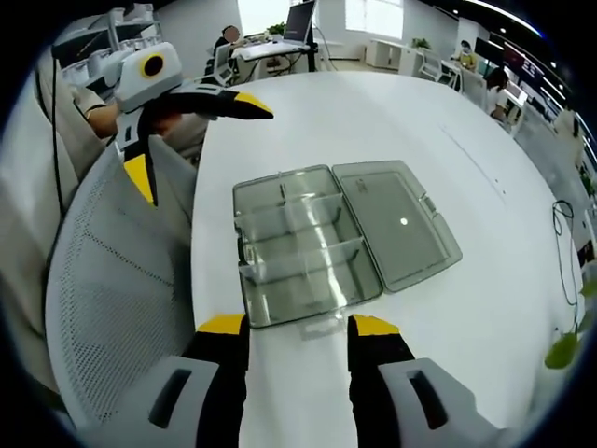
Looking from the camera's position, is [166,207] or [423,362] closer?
[423,362]

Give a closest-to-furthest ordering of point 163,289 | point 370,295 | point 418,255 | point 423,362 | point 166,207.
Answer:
point 423,362
point 370,295
point 418,255
point 163,289
point 166,207

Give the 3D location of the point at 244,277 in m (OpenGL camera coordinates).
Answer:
(-0.049, -0.044, -0.168)

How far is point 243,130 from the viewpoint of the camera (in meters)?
0.37

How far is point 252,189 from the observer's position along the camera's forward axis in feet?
0.74

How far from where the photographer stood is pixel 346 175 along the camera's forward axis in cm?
23.8

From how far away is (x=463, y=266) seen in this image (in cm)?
19.0

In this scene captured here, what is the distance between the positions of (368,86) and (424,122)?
0.834 feet

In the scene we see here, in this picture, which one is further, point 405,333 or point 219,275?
point 219,275

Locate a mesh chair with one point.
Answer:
(111, 309)

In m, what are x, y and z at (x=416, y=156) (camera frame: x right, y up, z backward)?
(0.215, 0.132, -0.299)

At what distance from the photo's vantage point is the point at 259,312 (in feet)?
0.62

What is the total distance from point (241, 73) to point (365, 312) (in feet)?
10.09

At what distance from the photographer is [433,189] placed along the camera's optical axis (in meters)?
0.26

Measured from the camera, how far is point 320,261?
197mm

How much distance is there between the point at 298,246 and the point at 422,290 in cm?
15.4

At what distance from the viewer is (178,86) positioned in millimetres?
153

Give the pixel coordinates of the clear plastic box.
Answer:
(297, 253)

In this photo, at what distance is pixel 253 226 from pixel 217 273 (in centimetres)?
7.4
